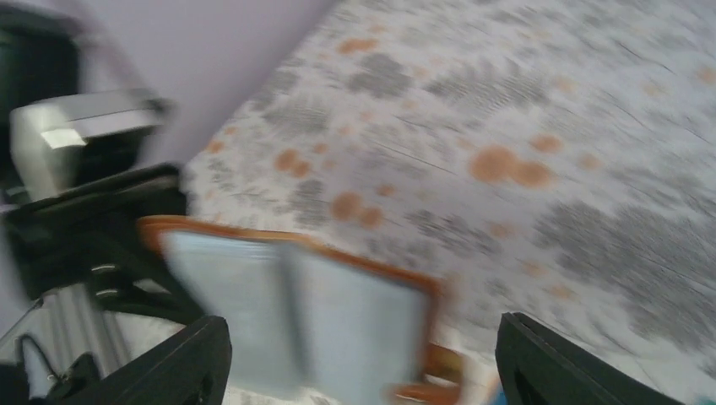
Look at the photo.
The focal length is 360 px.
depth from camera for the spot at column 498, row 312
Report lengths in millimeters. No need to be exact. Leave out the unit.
306
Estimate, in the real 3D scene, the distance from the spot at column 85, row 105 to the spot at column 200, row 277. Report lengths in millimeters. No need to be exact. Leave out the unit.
98
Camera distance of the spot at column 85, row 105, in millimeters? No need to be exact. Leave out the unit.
169
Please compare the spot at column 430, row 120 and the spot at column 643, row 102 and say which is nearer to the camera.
spot at column 643, row 102
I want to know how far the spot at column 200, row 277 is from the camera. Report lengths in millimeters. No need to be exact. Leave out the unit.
187
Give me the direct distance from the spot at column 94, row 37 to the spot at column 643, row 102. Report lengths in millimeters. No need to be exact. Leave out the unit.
690
